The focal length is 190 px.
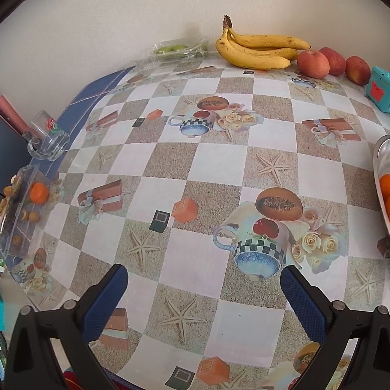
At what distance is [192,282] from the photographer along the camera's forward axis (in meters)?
0.168

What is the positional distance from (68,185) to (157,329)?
0.951 ft

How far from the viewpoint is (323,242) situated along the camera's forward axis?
0.152 m

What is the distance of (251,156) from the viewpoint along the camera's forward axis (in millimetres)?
218

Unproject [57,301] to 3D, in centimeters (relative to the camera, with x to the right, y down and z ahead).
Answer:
(-21.5, 15.5, 18.5)

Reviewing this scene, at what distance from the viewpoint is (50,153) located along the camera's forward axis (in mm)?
342

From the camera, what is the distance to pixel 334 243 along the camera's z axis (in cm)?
14.7

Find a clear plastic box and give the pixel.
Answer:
[16, 210]

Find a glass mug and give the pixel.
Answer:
(47,140)

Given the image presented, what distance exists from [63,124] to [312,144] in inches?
24.94

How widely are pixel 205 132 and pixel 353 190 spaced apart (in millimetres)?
215

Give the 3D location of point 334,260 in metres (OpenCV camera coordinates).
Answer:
(0.144, 0.064, 0.140)

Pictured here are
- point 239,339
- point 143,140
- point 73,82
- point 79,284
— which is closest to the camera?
point 239,339

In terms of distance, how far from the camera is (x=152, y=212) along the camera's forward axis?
0.214 m

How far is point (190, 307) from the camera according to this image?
156 millimetres

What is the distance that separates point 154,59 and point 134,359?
0.587m

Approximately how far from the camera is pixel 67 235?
236 millimetres

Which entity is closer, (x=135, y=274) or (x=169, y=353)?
(x=169, y=353)

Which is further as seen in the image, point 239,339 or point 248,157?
point 248,157
